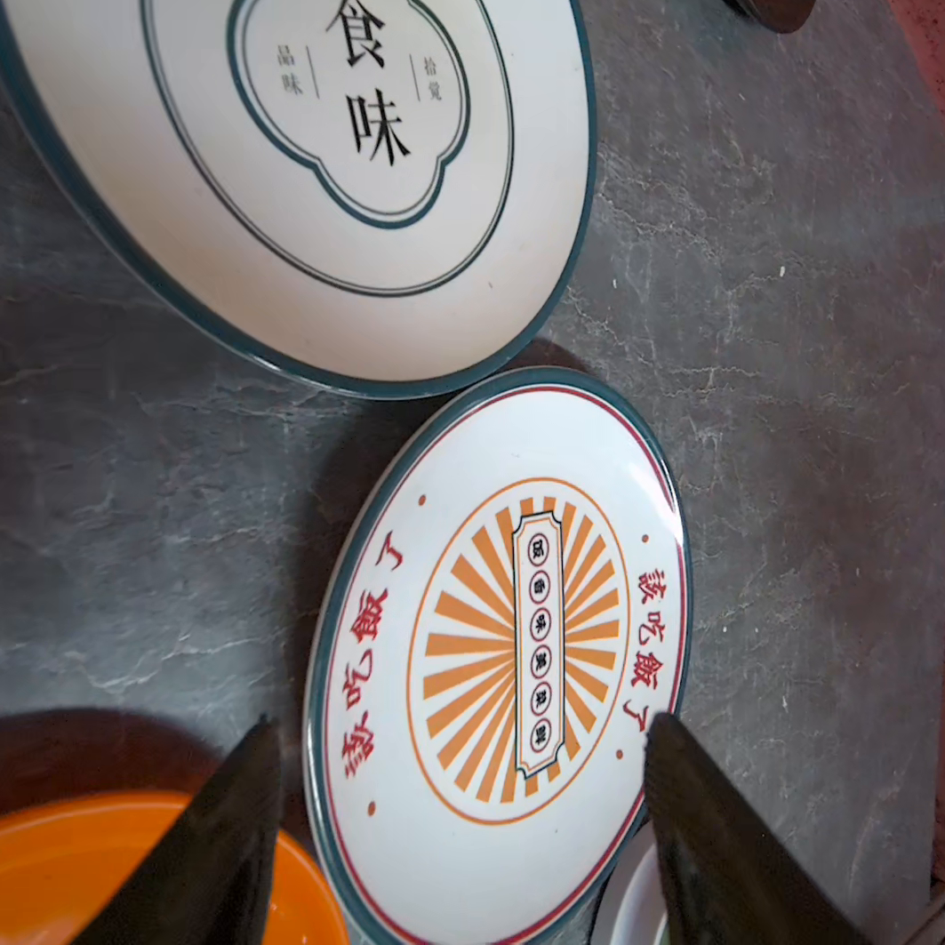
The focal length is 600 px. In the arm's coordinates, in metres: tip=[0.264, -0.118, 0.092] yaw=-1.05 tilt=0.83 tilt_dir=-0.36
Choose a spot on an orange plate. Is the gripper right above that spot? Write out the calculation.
Orange plate: at (18, 880)
Where the gripper would land: (253, 621)
Gap right in the image ~ -0.051 m
Gap up in the image ~ -0.031 m
Image right, in the arm's axes = (cos(yaw), sin(yaw)) = (cos(-1.05), sin(-1.05)) = (0.498, -0.867)
Image up, in the arm's axes = (-sin(yaw), cos(yaw)) = (0.867, 0.498)
Move = gap right * image right + gap up * image up = -0.051 * (0.498, -0.867) + (-0.031) * (0.867, 0.498) = (-0.052, 0.029) m
New position = tip + move = (0.264, -0.118) + (-0.052, 0.029) = (0.212, -0.089) m
Distance to move = sqrt((-0.052)**2 + 0.029**2) = 0.060 m
Lined up (within 0.02 m)? 0.060 >= 0.02, so no
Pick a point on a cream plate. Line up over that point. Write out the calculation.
Cream plate: at (296, 61)
Where the gripper would land: (253, 621)
Gap right in the image ~ 0.008 m
Gap up in the image ~ 0.138 m
Image right, in the arm's axes = (cos(yaw), sin(yaw)) = (cos(-1.05), sin(-1.05)) = (0.498, -0.867)
Image up, in the arm's axes = (-sin(yaw), cos(yaw)) = (0.867, 0.498)
Move = gap right * image right + gap up * image up = 0.008 * (0.498, -0.867) + 0.138 * (0.867, 0.498) = (0.124, 0.062) m
New position = tip + move = (0.264, -0.118) + (0.124, 0.062) = (0.388, -0.056) m
Distance to move = sqrt(0.124**2 + 0.062**2) = 0.139 m
Already lined up (within 0.02 m)? 0.139 >= 0.02, so no
